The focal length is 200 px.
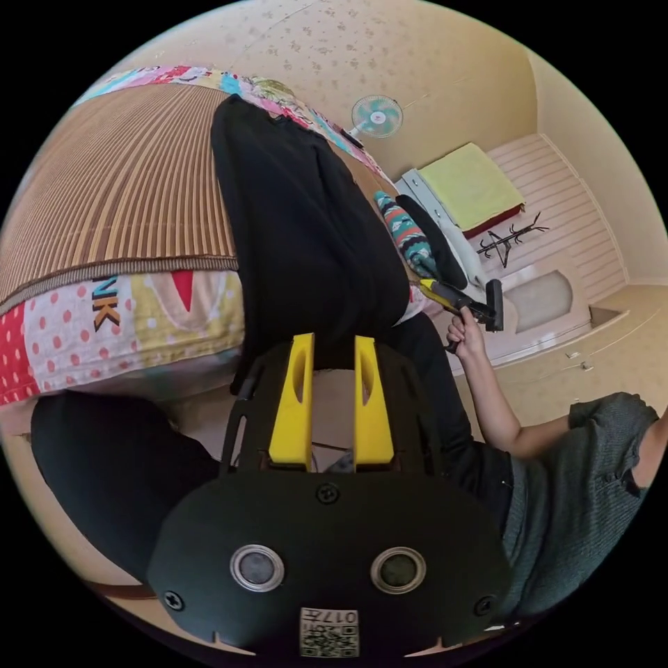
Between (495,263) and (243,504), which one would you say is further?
(495,263)

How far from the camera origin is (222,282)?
200 mm

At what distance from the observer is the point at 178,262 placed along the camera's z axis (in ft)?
0.518

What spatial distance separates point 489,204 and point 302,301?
309.9 cm

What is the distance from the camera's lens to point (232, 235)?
0.700 ft

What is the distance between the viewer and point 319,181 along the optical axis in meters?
0.391

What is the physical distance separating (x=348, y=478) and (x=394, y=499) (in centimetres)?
1.5

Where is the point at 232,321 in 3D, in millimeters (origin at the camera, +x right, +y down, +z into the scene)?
(-127, -25, 215)

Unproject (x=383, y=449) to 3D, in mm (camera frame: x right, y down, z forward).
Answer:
(17, 40, 65)

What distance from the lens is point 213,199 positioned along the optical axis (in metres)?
0.204

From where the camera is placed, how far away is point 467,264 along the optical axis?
867mm

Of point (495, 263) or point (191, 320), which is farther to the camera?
point (495, 263)

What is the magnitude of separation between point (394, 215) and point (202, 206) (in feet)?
2.649

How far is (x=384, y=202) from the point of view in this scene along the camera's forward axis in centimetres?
77.8

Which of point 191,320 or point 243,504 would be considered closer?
point 243,504

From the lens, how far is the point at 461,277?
775 millimetres

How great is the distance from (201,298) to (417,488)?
0.784 feet

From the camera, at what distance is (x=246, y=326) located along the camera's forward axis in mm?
231

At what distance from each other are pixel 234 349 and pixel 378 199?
37.77 inches

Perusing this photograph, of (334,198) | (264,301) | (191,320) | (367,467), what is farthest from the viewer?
(334,198)

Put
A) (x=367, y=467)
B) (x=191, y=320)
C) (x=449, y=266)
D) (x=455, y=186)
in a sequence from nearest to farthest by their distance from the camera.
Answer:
(x=367, y=467) < (x=191, y=320) < (x=449, y=266) < (x=455, y=186)

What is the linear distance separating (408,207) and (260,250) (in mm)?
826

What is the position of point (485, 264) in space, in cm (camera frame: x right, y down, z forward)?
(216.3, -113.7, 224.4)
